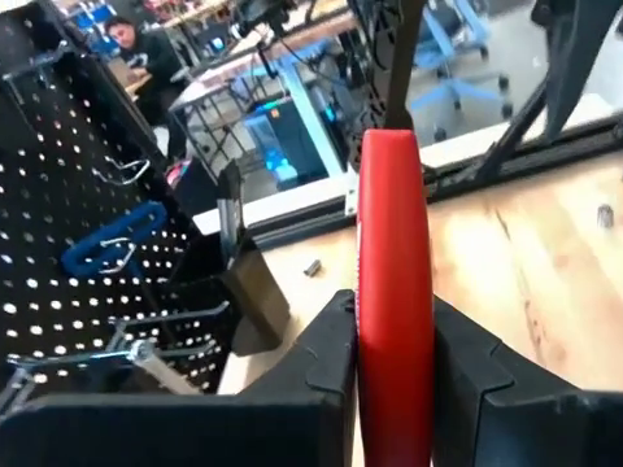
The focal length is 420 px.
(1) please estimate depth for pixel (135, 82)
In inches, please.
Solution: The depth is 138 in.
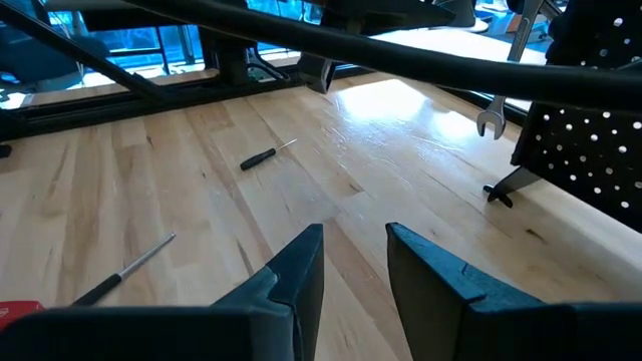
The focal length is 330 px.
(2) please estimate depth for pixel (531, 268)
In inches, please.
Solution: The depth is 12 in.
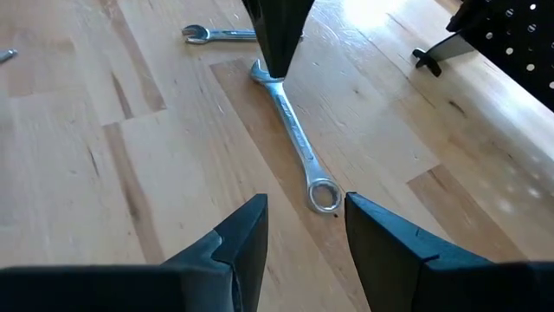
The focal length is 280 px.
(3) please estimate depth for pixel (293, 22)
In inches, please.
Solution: The depth is 7 in.
